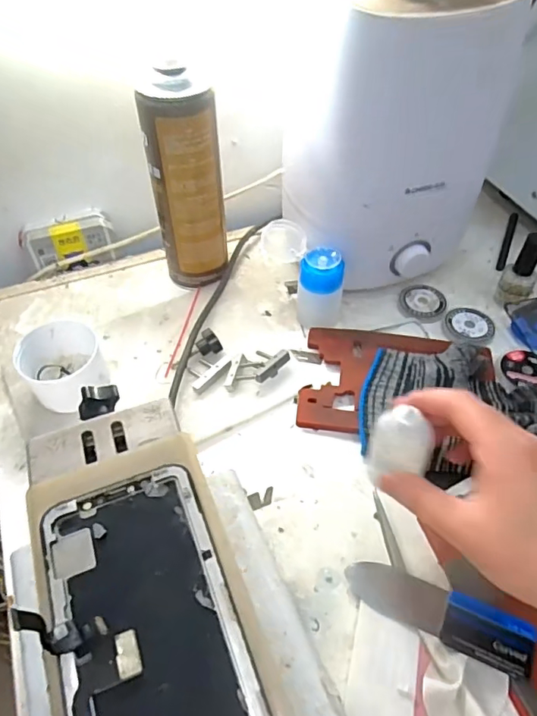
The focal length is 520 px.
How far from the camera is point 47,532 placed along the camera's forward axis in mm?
226

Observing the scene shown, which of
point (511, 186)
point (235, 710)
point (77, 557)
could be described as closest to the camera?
point (235, 710)

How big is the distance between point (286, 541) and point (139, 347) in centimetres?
22.3

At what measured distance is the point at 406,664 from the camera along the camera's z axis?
325mm

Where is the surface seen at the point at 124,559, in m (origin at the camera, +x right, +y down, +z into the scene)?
(-0.061, 0.086, 0.222)

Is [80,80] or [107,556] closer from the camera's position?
[107,556]

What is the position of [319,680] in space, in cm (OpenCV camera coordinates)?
(2.5, 15.8, 25.5)

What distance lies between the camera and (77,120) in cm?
50.2

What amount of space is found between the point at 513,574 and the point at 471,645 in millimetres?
97

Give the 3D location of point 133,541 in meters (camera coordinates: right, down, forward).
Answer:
(-0.058, 0.079, 0.226)

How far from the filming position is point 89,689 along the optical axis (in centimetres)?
19.1

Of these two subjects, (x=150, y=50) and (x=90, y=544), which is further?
(x=150, y=50)

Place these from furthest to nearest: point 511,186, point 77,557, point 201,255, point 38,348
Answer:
point 511,186 > point 201,255 > point 38,348 > point 77,557

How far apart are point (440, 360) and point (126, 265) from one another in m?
0.342

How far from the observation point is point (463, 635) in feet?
1.081

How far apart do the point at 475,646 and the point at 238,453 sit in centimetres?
21.0

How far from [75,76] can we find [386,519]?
1.535 ft

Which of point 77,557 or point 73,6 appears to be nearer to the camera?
point 77,557

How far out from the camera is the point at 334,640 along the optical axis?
338mm

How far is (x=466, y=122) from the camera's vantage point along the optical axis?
0.409 meters

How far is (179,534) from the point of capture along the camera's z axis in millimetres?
227

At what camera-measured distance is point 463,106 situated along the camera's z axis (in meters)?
0.398

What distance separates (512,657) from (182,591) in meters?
0.230
